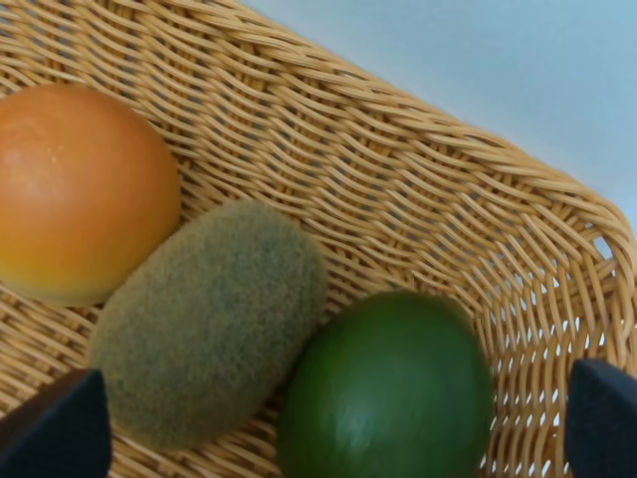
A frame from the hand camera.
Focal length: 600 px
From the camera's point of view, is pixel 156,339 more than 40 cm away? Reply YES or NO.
NO

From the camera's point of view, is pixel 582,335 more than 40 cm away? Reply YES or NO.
NO

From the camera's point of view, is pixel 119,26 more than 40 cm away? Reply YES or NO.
NO

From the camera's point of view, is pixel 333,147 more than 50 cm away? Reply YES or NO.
NO

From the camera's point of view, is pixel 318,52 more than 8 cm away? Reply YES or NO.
YES

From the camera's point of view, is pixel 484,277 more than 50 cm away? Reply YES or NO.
NO

